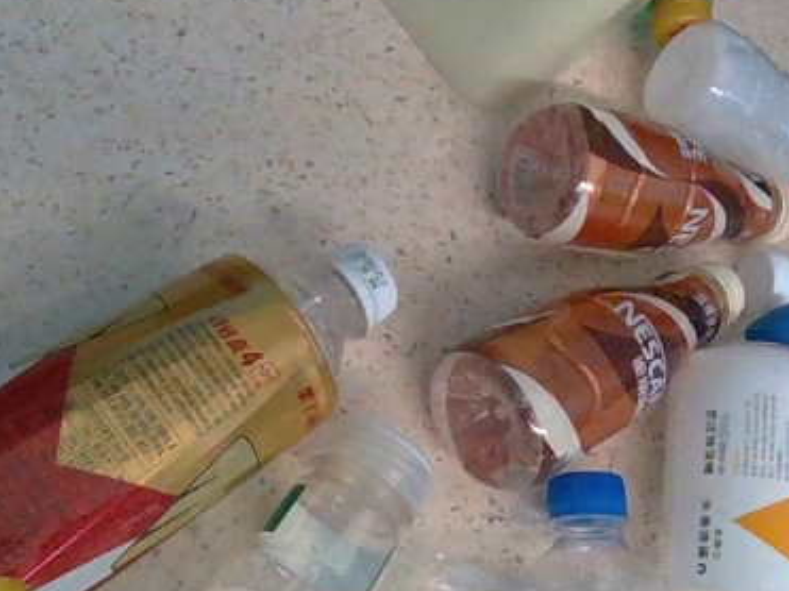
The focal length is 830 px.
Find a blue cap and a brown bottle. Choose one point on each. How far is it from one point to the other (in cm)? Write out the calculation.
Blue cap: pixel (583, 494), depth: about 31.4 cm
Brown bottle: pixel (530, 394), depth: about 27.7 cm
Gap in the image plane: about 4.8 cm
Depth gap = 31.4 - 27.7 = 3.7 cm
Total distance = sqrt(gap in the image plane^2 + depth gap^2) = sqrt(4.8^2 + 3.7^2) = 6.1 cm
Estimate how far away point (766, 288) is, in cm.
39.3
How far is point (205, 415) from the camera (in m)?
0.23
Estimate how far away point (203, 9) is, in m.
0.34
